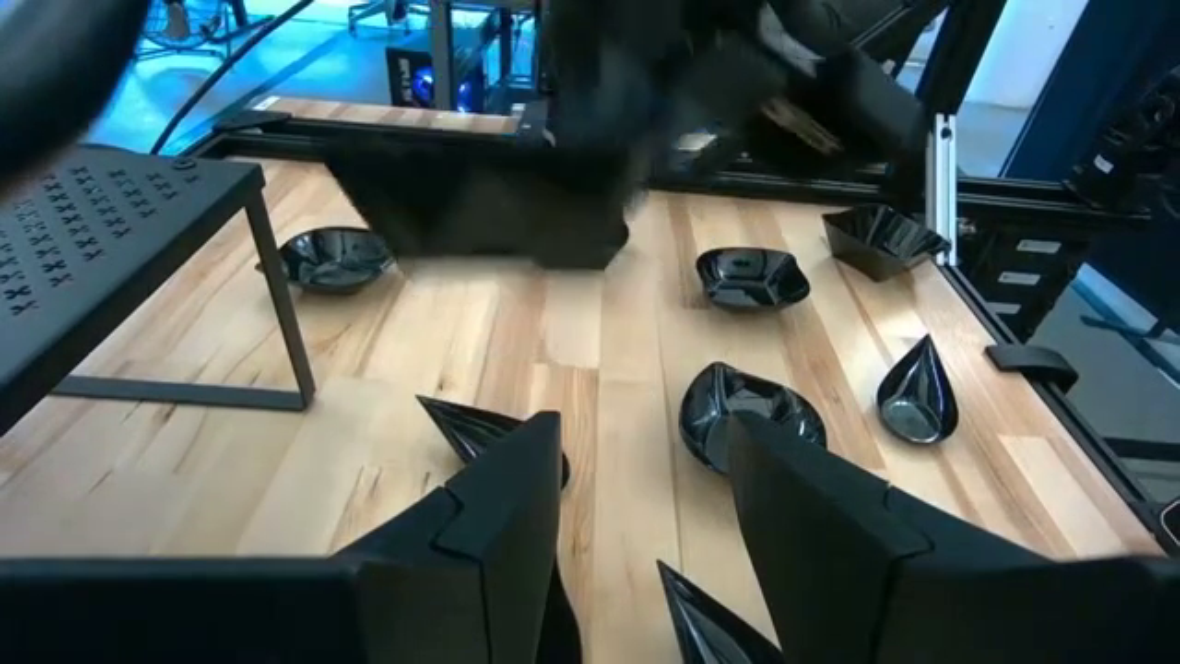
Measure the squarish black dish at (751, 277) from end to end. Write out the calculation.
Physical span: about 8.6 cm
Edge pixels: (699, 278), (804, 278)
Apparent span = 804 - 699 = 105 px
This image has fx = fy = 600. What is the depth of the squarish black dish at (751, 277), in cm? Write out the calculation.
Depth = focal length * physical span / apparent span = 600 * 8.6 / 105 = 49.1 cm
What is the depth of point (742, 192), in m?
0.647
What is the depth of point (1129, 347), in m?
1.930
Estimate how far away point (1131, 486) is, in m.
0.363
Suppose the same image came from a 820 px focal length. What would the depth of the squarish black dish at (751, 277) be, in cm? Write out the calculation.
Depth = focal length * physical span / apparent span = 820 * 8.6 / 105 = 67.2 cm
